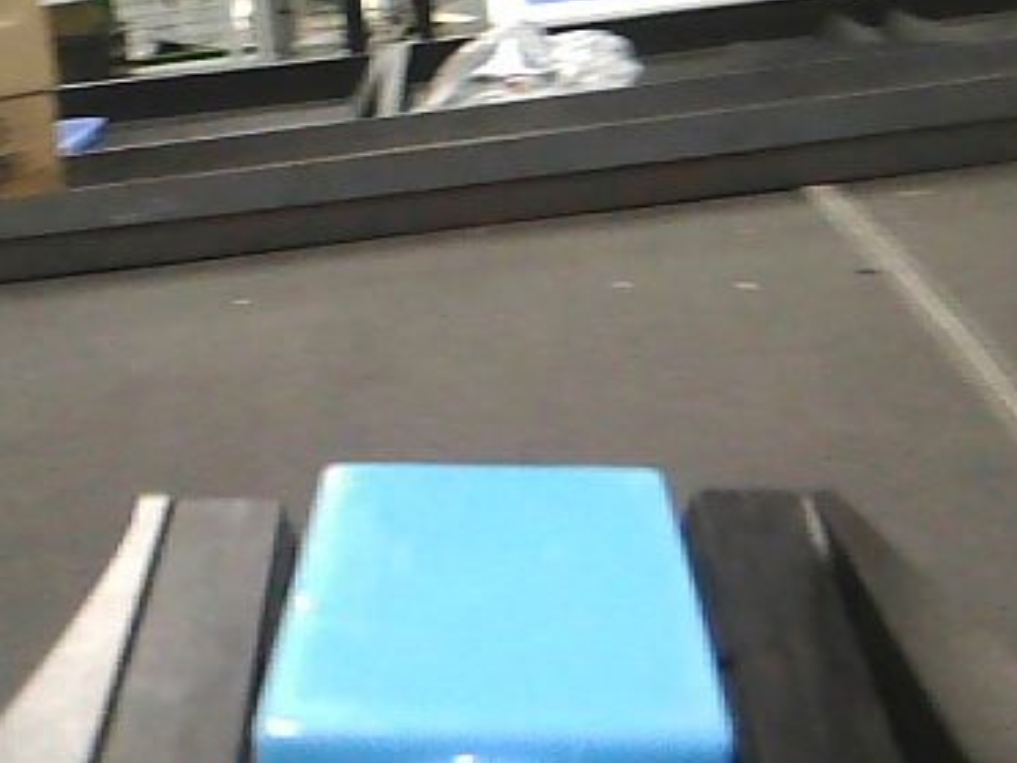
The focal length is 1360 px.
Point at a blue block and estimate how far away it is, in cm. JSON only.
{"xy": [496, 720], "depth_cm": 8.2}
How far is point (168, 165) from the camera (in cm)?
135.0
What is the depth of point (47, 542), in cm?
75.4
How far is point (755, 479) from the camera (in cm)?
72.1
